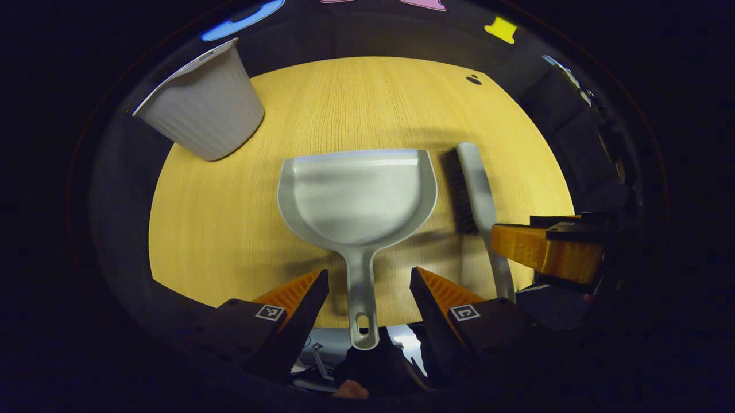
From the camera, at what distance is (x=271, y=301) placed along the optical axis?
84 millimetres

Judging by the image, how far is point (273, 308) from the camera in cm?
7.2

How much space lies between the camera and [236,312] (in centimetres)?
6.0

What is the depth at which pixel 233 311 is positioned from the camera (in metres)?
0.061

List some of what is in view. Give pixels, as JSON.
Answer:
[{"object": "wooden desktop", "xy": [367, 97]}, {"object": "white ribbed garbage bin", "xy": [201, 109]}, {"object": "grey dustpan", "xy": [356, 195]}]

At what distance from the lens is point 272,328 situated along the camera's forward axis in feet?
0.185

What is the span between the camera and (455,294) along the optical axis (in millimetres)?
90

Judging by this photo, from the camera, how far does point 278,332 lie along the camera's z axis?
5.7cm

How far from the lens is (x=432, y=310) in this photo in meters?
0.087
